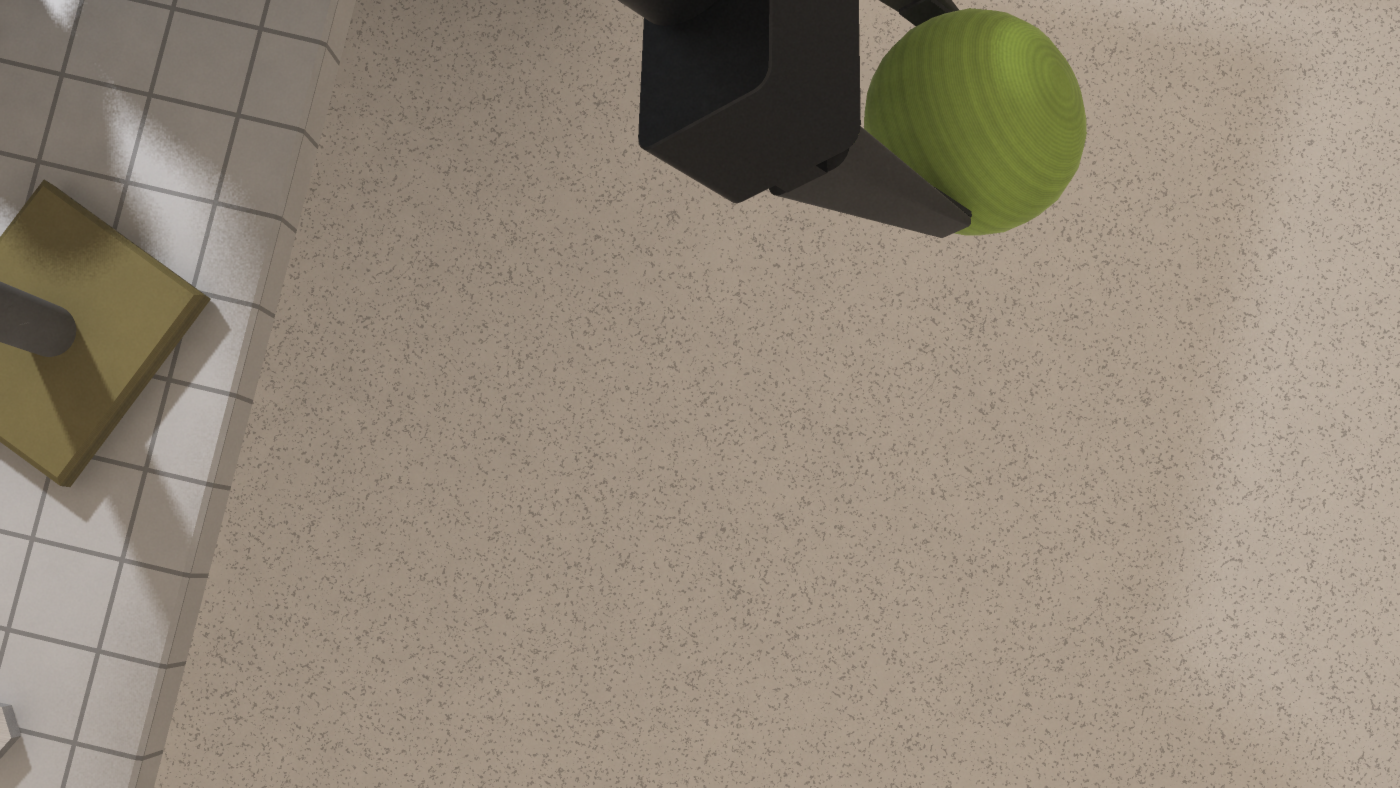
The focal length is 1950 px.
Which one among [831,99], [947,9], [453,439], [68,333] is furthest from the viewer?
[453,439]

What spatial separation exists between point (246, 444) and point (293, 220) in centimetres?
74.1

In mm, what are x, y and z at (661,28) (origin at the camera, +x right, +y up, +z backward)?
(-10, 99, -528)

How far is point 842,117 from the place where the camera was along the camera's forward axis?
19.90 inches

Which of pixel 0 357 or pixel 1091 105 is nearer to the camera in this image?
pixel 0 357

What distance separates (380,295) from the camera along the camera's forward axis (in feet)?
4.699

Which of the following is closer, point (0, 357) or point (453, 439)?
point (0, 357)

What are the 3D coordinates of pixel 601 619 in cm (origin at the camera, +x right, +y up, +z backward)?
(-7.1, -16.3, -141.1)

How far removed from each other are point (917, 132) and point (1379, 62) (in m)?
1.000

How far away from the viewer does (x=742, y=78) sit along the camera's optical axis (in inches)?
19.47

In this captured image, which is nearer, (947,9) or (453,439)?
(947,9)

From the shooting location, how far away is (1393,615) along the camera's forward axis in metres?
1.412

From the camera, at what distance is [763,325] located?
143.1 centimetres

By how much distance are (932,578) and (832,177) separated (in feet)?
3.008

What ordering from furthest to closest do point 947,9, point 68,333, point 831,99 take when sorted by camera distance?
point 68,333, point 947,9, point 831,99

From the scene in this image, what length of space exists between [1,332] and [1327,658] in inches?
41.88

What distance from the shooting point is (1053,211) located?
143.9cm

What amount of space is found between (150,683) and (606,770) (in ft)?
2.477

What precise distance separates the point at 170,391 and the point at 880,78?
0.277 metres

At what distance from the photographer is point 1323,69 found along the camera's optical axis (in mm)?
1449

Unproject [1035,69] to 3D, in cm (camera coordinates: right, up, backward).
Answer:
(9.8, 9.5, -56.8)

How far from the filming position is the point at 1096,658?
1.409 metres

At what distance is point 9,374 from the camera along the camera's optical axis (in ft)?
2.201
